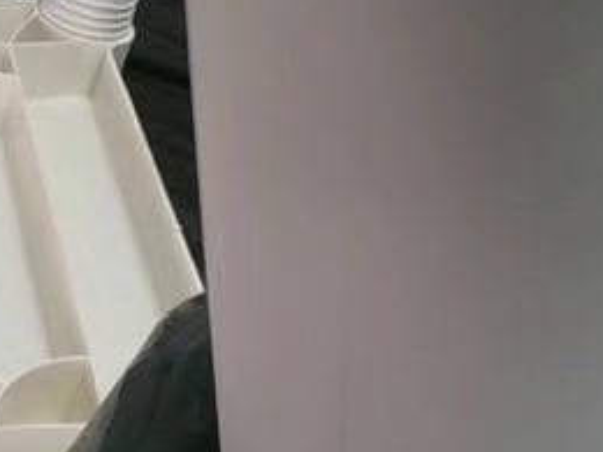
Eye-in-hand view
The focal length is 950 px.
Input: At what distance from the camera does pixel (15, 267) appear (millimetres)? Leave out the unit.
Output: 376
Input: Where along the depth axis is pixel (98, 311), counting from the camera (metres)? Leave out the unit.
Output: 0.342
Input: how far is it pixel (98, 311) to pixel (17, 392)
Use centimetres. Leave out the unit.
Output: 5.0
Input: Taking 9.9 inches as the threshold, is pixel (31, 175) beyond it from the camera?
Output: Yes.
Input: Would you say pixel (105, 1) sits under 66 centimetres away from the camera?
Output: Yes.
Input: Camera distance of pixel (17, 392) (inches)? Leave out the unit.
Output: 11.8
